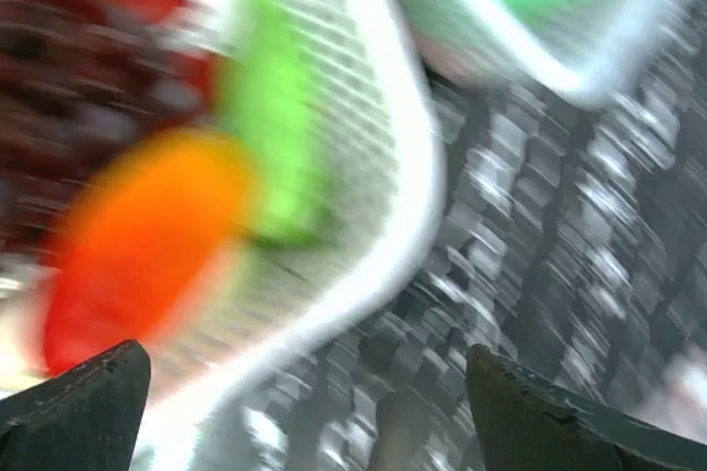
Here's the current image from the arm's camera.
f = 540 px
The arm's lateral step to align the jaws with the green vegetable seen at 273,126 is 1.8cm to the left.
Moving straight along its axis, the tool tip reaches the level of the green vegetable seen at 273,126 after 12.4cm.
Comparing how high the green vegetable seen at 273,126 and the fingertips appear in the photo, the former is higher.
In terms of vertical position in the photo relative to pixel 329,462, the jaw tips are further up.
